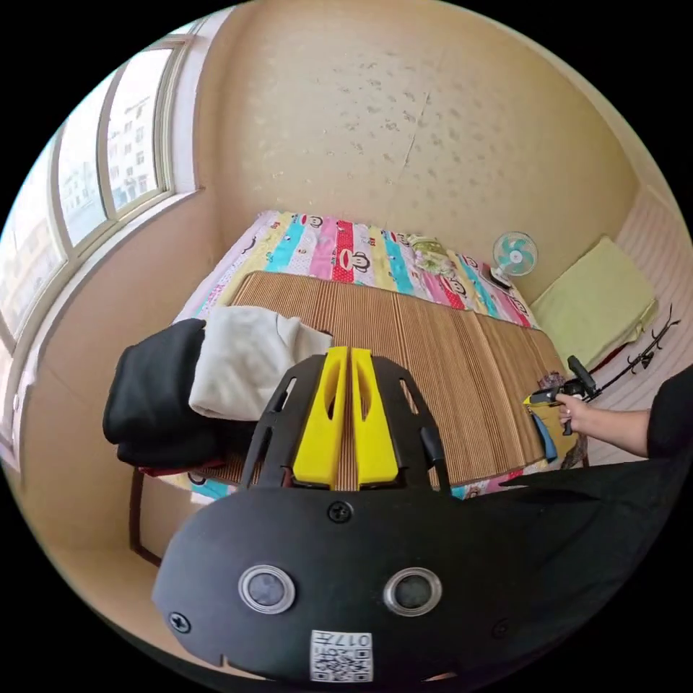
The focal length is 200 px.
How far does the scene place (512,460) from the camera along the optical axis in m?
0.579

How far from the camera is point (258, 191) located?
3.990 feet

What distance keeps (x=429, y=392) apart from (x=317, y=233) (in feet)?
3.990

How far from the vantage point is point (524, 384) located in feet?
2.658

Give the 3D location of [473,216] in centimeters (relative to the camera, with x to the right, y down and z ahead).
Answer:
(99.4, -111.5, 126.0)

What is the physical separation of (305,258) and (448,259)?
39.95 inches

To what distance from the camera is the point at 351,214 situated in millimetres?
1401

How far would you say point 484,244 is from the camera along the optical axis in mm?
1432

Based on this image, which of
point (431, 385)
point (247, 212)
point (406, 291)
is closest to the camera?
point (431, 385)

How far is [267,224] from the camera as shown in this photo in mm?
1229

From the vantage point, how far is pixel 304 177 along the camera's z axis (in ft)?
3.782

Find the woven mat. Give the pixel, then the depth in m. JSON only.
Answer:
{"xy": [433, 354], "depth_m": 0.802}

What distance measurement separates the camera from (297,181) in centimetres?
117.7

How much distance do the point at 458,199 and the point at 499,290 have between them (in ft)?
2.584

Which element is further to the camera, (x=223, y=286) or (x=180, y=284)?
(x=180, y=284)

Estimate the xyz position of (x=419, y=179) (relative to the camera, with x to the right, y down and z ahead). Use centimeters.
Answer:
(49.9, -126.3, 111.1)

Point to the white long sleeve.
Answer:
[242, 357]

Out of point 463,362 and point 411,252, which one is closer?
point 463,362

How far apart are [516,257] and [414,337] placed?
1285 millimetres
